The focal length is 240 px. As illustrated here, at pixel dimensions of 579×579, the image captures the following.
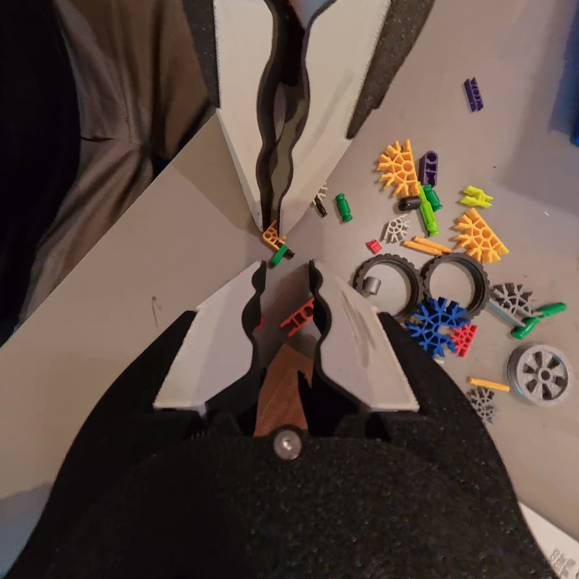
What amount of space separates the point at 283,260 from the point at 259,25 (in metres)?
0.104

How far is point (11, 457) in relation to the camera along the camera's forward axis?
0.447 ft

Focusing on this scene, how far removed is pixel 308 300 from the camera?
15.5 cm

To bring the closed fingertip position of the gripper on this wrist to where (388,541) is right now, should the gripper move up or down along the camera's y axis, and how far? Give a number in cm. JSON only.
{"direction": "down", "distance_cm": 5.6}

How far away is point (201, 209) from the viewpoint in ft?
0.510

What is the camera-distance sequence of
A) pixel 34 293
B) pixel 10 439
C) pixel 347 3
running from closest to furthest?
pixel 347 3 → pixel 10 439 → pixel 34 293

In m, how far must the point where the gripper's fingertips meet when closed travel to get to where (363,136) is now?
0.104

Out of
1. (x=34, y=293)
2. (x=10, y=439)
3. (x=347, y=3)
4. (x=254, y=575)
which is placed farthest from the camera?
(x=34, y=293)

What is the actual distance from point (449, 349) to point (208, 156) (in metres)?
0.197

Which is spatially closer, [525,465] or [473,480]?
[473,480]

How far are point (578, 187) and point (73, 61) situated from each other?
0.451m

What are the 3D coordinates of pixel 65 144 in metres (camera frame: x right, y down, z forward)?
(-0.201, -0.130, 0.218)

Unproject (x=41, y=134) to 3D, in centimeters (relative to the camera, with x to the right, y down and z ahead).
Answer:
(-20.0, -12.5, 19.6)

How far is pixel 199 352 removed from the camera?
0.077 metres

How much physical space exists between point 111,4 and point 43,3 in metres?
0.058

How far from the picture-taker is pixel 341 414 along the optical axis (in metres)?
0.071

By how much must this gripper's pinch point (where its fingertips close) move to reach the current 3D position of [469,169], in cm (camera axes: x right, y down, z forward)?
(12.5, -6.9, 1.6)

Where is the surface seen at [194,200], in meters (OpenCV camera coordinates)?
(-0.061, -0.057, 0.156)

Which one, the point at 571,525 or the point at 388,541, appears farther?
the point at 571,525

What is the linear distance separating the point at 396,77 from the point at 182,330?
21.6 centimetres

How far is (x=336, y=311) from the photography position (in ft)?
0.313

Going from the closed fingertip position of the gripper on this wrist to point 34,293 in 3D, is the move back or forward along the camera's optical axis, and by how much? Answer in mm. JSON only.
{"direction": "forward", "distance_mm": 80}

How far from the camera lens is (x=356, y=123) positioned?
0.100 m

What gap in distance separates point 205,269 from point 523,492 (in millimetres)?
244

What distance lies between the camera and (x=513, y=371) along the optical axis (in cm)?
15.5

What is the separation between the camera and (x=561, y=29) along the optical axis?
0.181 m

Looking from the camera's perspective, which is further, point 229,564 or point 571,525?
point 571,525
